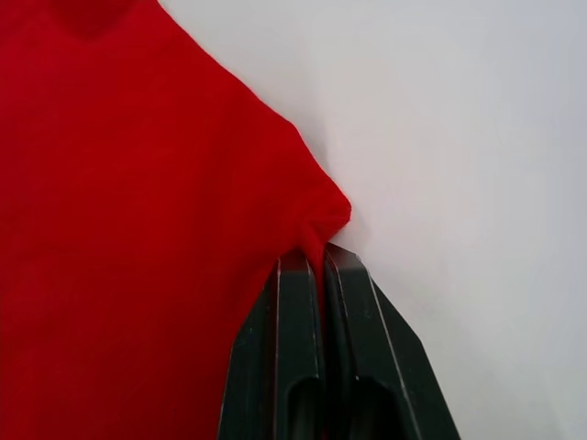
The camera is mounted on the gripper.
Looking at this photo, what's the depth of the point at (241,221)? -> ~10.0 centimeters.
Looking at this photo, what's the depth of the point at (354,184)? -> ~10.8 centimeters.
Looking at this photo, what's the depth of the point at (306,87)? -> ~12.0 centimeters.
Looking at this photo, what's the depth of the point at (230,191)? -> ~10.4 centimeters.
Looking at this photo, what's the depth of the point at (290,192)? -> ~9.7 centimeters.
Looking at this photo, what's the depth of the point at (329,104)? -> ~11.7 centimeters.
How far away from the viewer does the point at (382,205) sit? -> ~10.5 centimeters.
